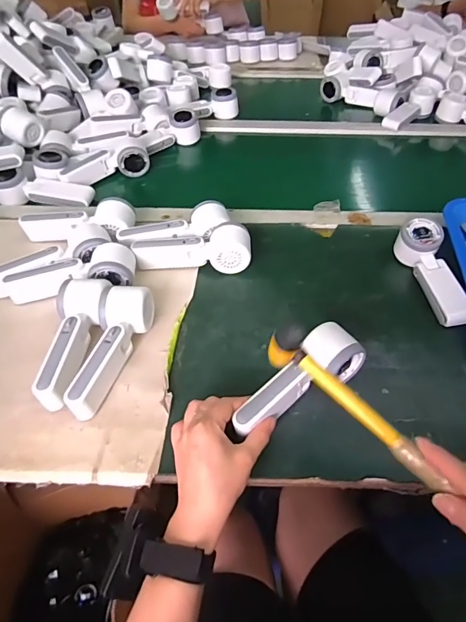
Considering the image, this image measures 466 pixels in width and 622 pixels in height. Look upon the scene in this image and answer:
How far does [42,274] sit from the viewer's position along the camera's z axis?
1.883 feet

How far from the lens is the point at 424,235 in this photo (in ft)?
1.836

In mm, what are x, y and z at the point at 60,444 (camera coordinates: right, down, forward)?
(-177, 137, 446)

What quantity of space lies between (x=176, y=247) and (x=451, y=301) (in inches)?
15.07

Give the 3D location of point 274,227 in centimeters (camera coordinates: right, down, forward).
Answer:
(6.8, -13.5, 65.4)

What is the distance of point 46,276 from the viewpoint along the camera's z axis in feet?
1.886

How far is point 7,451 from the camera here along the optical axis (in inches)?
17.41

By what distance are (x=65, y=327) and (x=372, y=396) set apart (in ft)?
1.190

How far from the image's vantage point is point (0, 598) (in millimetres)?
836

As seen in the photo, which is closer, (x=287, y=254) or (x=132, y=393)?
(x=132, y=393)

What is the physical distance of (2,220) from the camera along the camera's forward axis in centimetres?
71.2

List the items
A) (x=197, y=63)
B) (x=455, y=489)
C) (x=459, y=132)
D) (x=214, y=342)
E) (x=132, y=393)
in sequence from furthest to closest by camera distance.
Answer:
1. (x=197, y=63)
2. (x=459, y=132)
3. (x=214, y=342)
4. (x=132, y=393)
5. (x=455, y=489)

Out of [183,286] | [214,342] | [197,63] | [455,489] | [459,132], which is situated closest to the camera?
[455,489]

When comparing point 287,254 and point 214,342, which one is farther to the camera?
point 287,254

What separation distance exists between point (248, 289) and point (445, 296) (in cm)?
26.5

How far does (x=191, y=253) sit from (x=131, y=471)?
0.989ft

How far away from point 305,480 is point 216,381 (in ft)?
0.491

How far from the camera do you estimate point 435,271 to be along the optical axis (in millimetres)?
548

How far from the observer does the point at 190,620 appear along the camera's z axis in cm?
33.1

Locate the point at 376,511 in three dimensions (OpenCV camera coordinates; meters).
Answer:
(0.242, 0.335, 0.684)

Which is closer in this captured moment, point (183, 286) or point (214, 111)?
point (183, 286)

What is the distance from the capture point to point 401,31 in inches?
40.14

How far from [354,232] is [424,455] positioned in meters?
0.414
